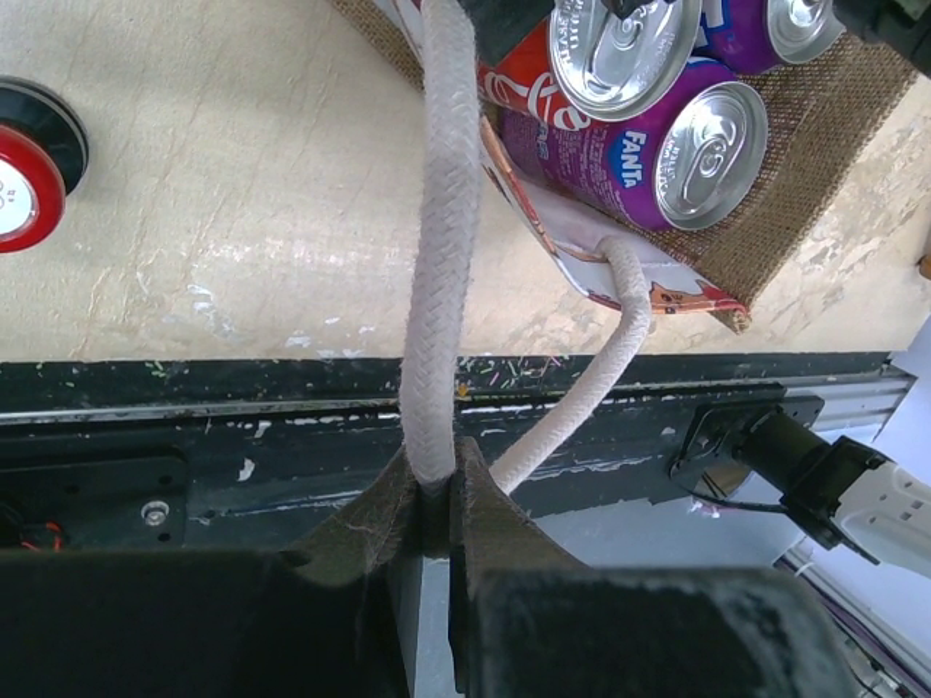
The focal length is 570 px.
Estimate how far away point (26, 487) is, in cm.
26.4
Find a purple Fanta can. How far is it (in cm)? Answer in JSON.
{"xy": [698, 146], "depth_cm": 19.9}
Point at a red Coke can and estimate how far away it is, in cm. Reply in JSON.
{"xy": [618, 51], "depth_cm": 16.8}
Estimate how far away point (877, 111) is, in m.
0.19
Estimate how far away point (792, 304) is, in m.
0.50
